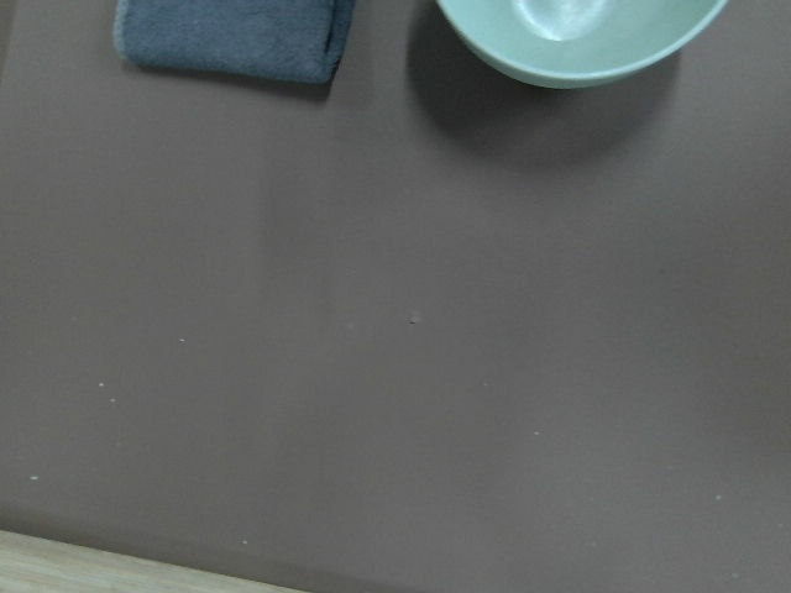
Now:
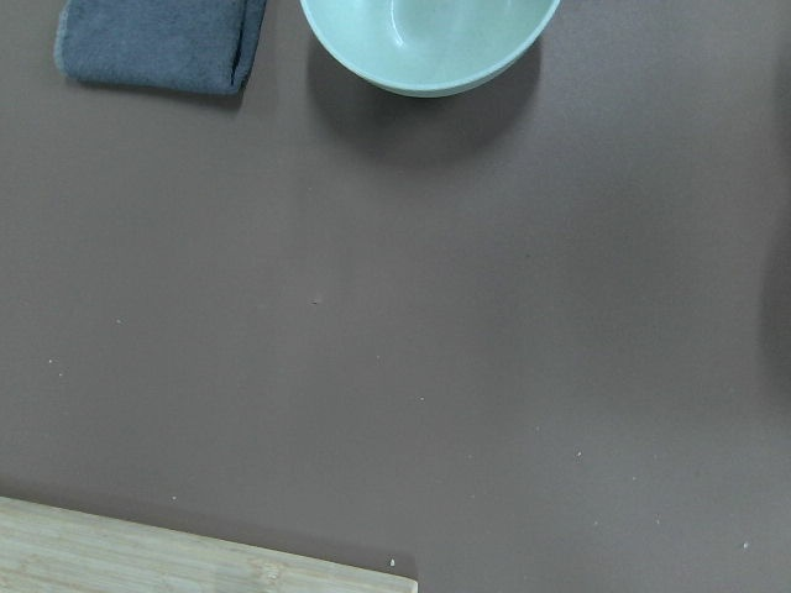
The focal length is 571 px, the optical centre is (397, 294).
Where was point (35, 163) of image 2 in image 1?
[86, 158]
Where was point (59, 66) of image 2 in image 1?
[119, 47]
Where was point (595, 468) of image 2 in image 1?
[738, 515]
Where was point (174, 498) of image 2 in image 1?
[245, 543]
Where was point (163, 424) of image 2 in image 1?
[233, 457]
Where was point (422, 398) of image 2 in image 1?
[537, 433]
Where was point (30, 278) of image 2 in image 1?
[78, 289]
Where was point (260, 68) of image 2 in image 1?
[352, 54]
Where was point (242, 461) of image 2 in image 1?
[326, 501]
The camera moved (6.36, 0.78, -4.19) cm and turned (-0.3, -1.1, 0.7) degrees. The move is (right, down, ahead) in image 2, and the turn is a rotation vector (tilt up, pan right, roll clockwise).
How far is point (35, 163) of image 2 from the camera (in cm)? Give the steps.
In image 1: (86, 158)
Lens distortion: small
Without the rotation = (86, 158) rotated by (0.3, 1.1, -0.7) degrees = (98, 160)
Shift in x = 98 - 35 = 63 px
Pixels from centre = 98 - 397 = -299 px
Depth = (focal length · move right - pixels from centre · move ahead) / shift = (571 · 6.36 - (-299) · (-4.19)) / 63 = (3631.56 - 1252.81) / 63 = 2378.75 / 63 = 37.8 cm
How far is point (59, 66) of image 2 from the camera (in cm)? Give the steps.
In image 1: (119, 47)
Lens distortion: small
Without the rotation = (119, 47) rotated by (0.3, 1.1, -0.7) degrees = (129, 49)
Shift in x = 129 - 59 = 70 px
Pixels from centre = 129 - 397 = -268 px
Depth = (focal length · move right - pixels from centre · move ahead) / shift = (571 · 6.36 - (-268) · (-4.19)) / 70 = (3631.56 - 1122.92) / 70 = 2508.64 / 70 = 35.8 cm
